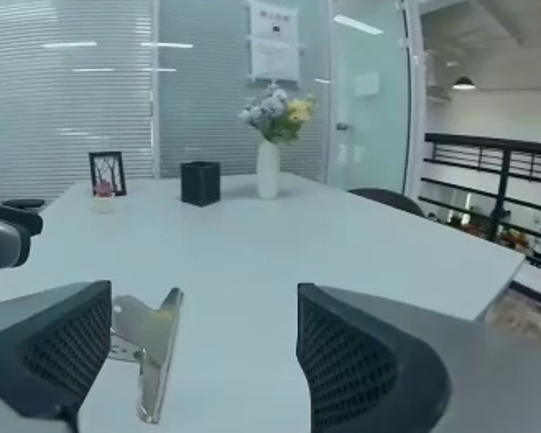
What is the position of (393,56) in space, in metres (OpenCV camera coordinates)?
(1.083, -1.220, 1.777)

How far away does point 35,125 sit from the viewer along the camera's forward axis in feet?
2.561

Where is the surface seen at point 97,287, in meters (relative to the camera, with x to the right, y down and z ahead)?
(-0.063, 0.030, 0.081)

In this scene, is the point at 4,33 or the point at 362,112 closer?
the point at 4,33

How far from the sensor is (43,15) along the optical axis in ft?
1.974

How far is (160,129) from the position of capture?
3.578 feet

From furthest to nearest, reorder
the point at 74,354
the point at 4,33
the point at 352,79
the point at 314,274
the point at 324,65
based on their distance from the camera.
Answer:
1. the point at 352,79
2. the point at 324,65
3. the point at 4,33
4. the point at 314,274
5. the point at 74,354

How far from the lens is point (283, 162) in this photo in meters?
1.479

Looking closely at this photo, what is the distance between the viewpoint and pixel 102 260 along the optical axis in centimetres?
36.3

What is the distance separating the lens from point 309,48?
4.383ft

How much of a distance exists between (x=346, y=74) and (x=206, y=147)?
3.725 feet

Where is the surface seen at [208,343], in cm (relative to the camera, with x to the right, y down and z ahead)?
(-6.1, 13.9, 25.9)

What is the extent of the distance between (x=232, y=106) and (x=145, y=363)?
4.117ft

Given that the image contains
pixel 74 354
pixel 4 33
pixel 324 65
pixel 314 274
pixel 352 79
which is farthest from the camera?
pixel 352 79

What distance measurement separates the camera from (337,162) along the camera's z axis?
176.8 cm

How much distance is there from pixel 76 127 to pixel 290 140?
999mm

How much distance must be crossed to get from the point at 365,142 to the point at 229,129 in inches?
44.11

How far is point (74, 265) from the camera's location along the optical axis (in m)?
0.331

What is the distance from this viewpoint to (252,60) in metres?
1.192

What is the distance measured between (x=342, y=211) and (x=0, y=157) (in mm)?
1509

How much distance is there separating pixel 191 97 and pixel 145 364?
47.31 inches

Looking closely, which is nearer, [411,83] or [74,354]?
[74,354]

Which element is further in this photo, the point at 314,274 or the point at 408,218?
the point at 408,218
